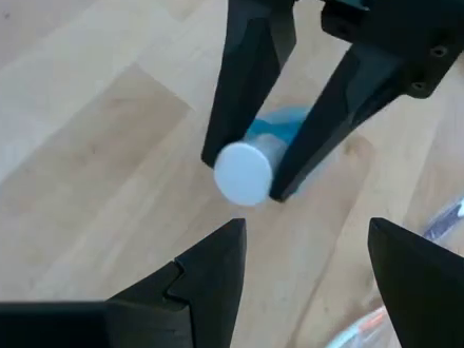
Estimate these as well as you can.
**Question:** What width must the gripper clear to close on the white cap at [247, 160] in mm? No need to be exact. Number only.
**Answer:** 20

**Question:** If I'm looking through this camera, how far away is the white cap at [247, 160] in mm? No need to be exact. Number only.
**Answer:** 113

